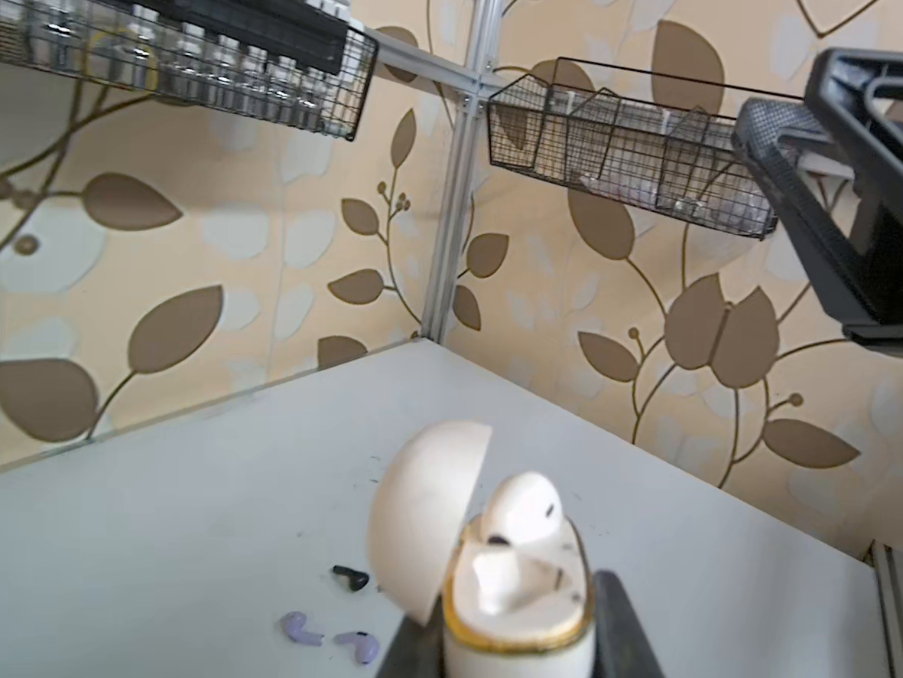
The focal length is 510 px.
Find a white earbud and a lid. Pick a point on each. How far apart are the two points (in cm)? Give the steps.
White earbud: at (524, 510), depth ≈ 8.4 cm
Lid: at (417, 510), depth ≈ 7.5 cm
Offset in the image plane ≈ 1.6 cm
Depth offset = 8.4 - 7.5 = 0.9 cm
Distance = √(offset in the image plane² + depth offset²) = √(1.6² + 0.9²) = 1.8 cm
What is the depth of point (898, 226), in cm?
17.5
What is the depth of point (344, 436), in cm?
59.1
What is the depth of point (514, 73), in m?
0.81
